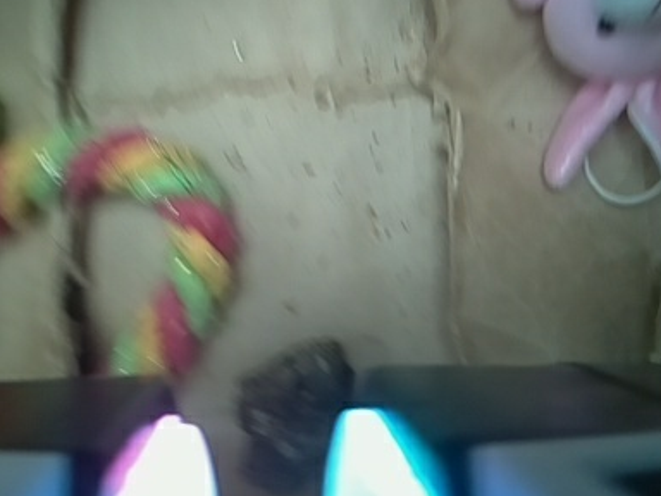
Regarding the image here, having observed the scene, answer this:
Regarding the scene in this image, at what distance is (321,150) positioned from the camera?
0.561ft

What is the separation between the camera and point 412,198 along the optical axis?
173 mm

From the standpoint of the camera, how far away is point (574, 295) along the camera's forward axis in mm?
167

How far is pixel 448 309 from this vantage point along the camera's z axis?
0.172 meters

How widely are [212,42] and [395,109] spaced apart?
59 millimetres

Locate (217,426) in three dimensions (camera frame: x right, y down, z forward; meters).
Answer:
(-0.033, 0.054, 0.170)

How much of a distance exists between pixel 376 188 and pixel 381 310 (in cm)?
3.6

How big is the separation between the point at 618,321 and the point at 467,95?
7.6 cm

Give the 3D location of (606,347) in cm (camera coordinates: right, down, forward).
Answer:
(7.7, 2.8, 16.8)

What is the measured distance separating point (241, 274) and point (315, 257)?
0.023 meters

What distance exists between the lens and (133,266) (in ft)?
0.551

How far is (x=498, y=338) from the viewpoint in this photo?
0.165m

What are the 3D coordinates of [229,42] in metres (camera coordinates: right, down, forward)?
(-0.030, -0.062, 0.167)

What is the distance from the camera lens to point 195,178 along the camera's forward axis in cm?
16.2

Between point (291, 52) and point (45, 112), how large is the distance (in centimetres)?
7.6

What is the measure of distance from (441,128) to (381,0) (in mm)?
42

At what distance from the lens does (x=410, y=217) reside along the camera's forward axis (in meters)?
0.173

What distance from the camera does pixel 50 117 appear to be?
0.512ft
